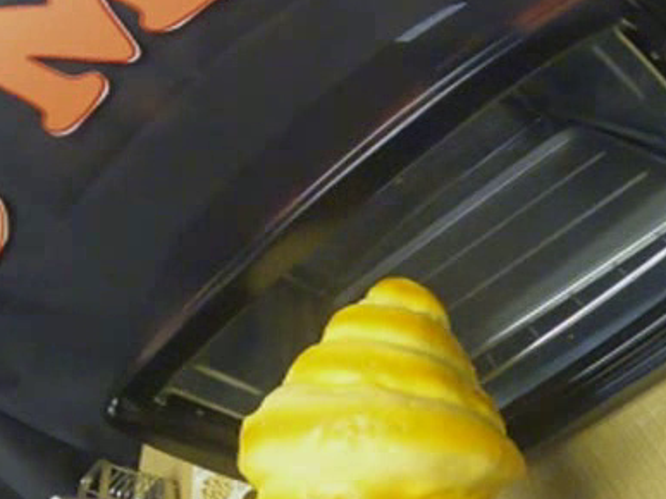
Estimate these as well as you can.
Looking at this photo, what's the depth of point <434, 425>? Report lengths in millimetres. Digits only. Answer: 125
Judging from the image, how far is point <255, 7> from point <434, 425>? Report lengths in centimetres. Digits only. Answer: 70.8
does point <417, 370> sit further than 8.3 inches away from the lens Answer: No
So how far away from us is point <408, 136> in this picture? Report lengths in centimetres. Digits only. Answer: 18.6
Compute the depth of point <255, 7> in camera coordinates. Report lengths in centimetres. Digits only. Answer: 68.0
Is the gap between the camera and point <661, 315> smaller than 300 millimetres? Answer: Yes
